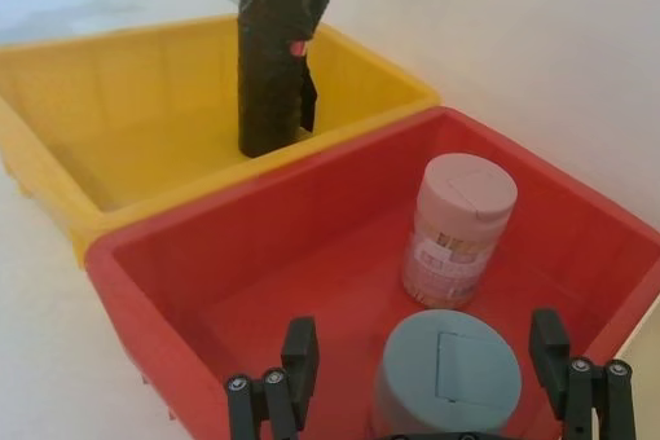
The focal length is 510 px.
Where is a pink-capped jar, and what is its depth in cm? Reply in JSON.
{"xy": [469, 193], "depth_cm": 25.6}
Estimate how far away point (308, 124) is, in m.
0.400
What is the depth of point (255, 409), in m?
0.145
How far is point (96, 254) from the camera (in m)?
0.198
